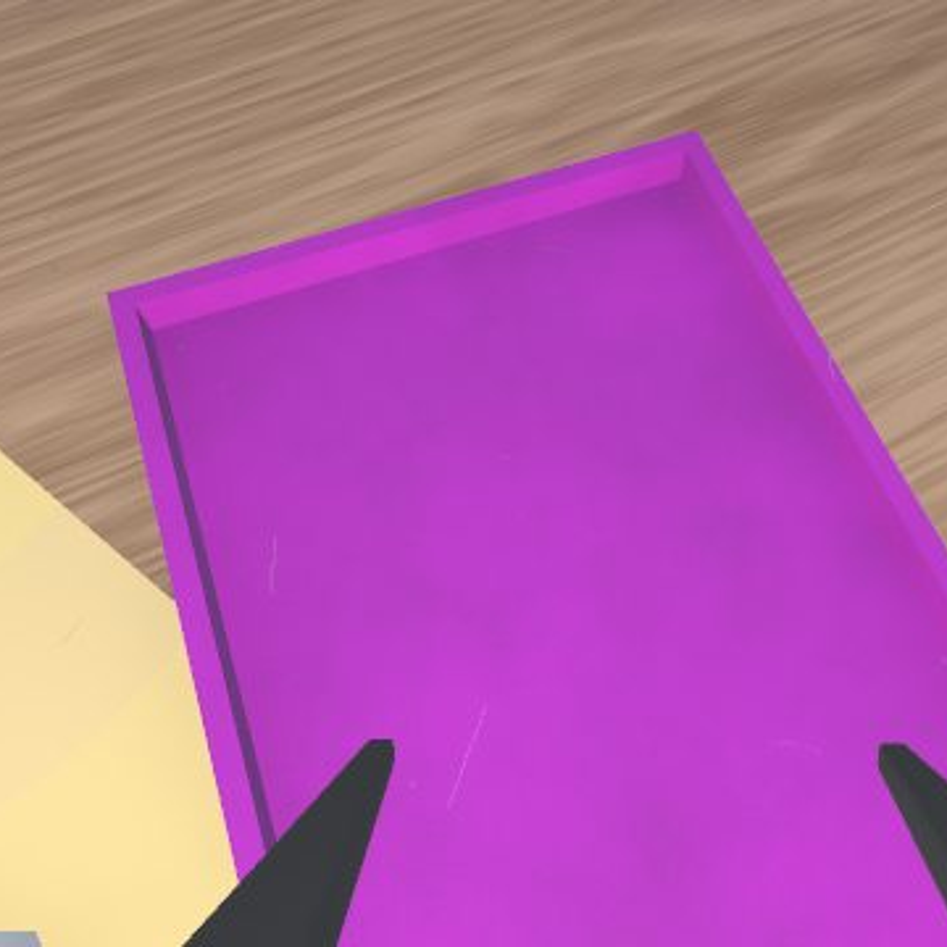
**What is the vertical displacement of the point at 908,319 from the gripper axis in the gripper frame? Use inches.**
A correction of 2 inches up.

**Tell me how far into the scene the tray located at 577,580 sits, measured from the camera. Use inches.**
Maybe 9 inches.

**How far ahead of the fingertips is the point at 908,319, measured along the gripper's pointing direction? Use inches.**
Close to 5 inches.

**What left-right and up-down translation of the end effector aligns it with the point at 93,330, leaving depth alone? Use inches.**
Correction is 6 inches left and 2 inches up.

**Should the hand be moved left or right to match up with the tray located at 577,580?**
Should be left.

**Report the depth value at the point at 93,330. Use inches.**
Looks like 10 inches.

